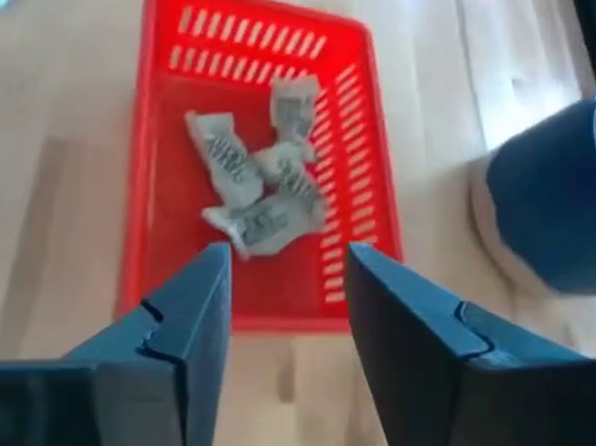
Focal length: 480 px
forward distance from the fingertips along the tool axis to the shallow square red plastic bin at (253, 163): 134 mm
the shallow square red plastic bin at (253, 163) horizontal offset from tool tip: left 11 mm
